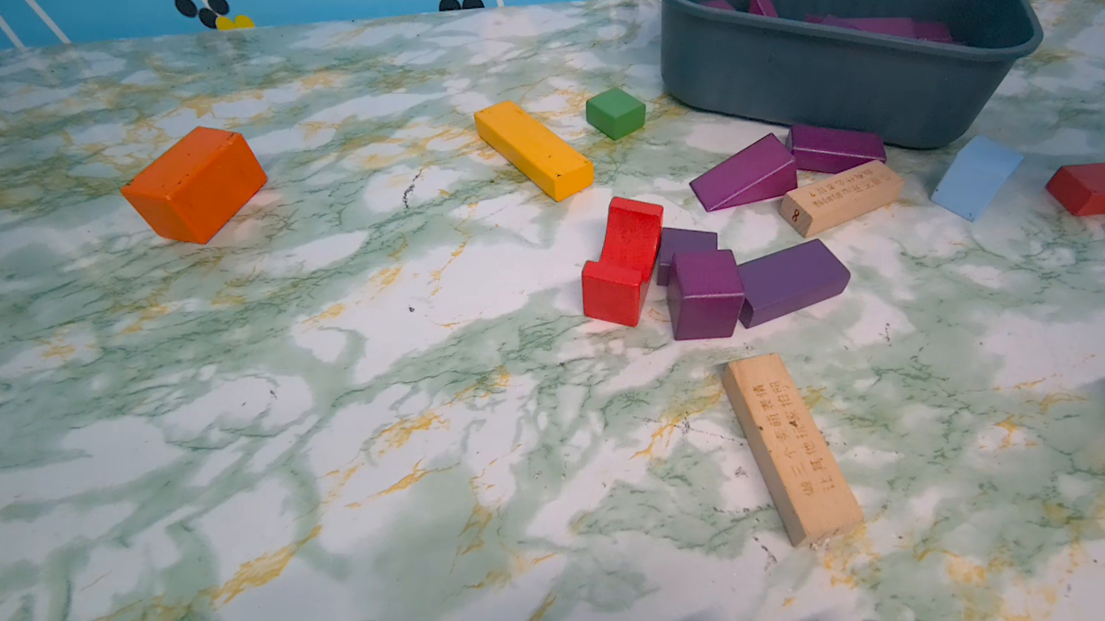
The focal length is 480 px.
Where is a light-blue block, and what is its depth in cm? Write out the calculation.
Pixel: (973, 176)
Edge pixels: (953, 161), (998, 191)
Size in the image = √((998 - 953)² + (191 - 161)²) = 54 px
True size ≈ 3.0 cm
Depth = focal length · true size / size in the image = 480 · 3.0 / 54 = 26.7 cm
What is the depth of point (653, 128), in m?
0.346
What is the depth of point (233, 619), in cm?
16.9
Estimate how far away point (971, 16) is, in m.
0.363
